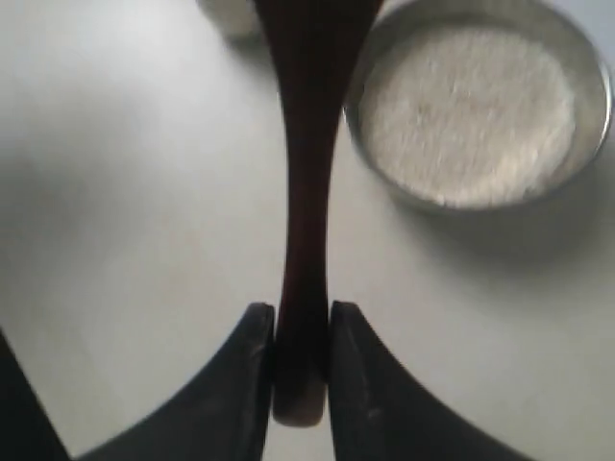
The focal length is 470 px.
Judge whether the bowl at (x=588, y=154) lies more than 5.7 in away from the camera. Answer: yes
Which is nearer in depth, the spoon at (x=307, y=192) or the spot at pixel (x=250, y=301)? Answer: the spoon at (x=307, y=192)
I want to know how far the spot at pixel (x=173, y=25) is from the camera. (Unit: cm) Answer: 35.8 cm
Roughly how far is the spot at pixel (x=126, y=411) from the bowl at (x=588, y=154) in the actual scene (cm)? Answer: 30.9 cm
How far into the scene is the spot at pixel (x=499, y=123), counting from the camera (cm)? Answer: 27.2 cm
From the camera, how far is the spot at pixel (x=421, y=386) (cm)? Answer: 8.1 cm
